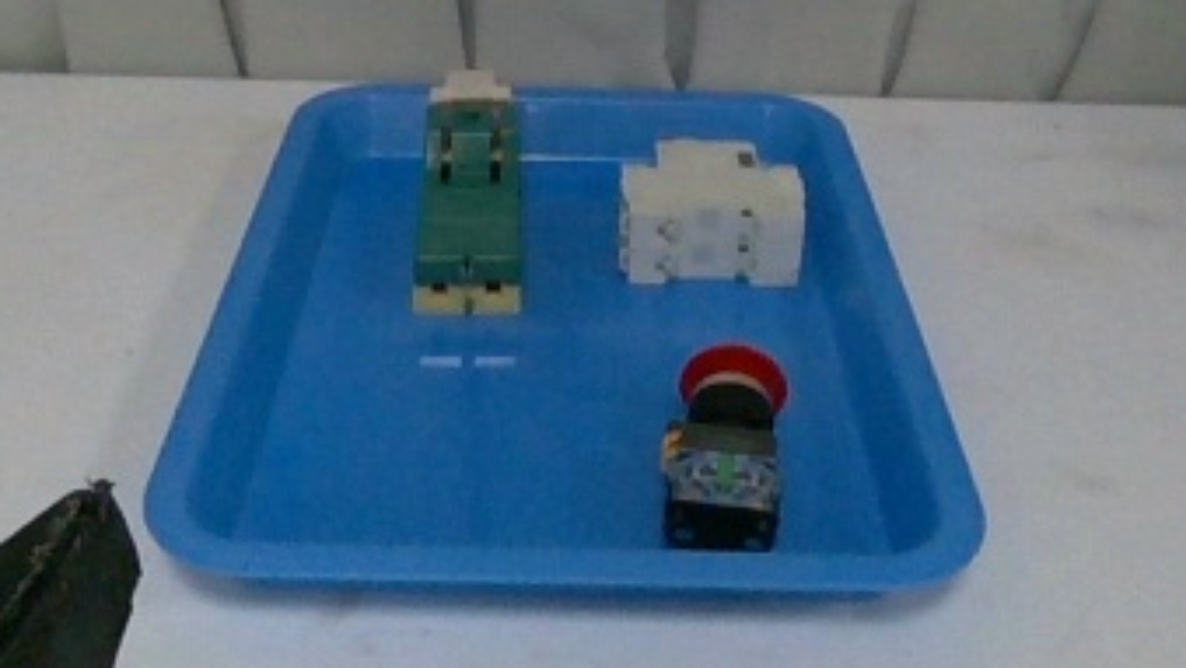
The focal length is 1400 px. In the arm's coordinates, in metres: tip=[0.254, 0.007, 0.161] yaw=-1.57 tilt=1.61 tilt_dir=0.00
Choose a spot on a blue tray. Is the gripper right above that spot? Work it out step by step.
Blue tray: pixel (341, 470)
Going straight down, the gripper lands: below the image
Gap right in the image ≈ -0.075 m
Gap up in the image ≈ 0.314 m
Image right, in the arm's axes = (cos(yaw), sin(yaw)) = (cos(-1.57), sin(-1.57)) = (0.001, -1.000)
Image up, in the arm's axes = (-sin(yaw), cos(yaw)) = (1.000, 0.001)
Move = gap right · image right + gap up · image up = -0.075 · (0.001, -1.000) + 0.314 · (1.000, 0.001) = (0.314, 0.075) m
Goal = tip + move = (0.254, 0.007) + (0.314, 0.075) = (0.568, 0.082) m
Distance to move = √(0.314² + 0.075²) = 0.323 m
Lined up (within 0.02 m)? 0.323 ≥ 0.02, so no
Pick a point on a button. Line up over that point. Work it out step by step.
Button: pixel (722, 449)
Going straight down, the gripper lands: below the image
Gap right in the image ≈ 0.053 m
Gap up in the image ≈ 0.283 m
Image right, in the arm's axes = (cos(yaw), sin(yaw)) = (cos(-1.57), sin(-1.57)) = (0.001, -1.000)
Image up, in the arm's axes = (-sin(yaw), cos(yaw)) = (1.000, 0.001)
Move = gap right · image right + gap up · image up = 0.053 · (0.001, -1.000) + 0.283 · (1.000, 0.001) = (0.283, -0.053) m
Goal = tip + move = (0.254, 0.007) + (0.283, -0.053) = (0.537, -0.046) m
Distance to move = √(0.283² + (-0.053)²) = 0.288 m
Lined up already (within 0.02 m)? 0.288 ≥ 0.02, so no
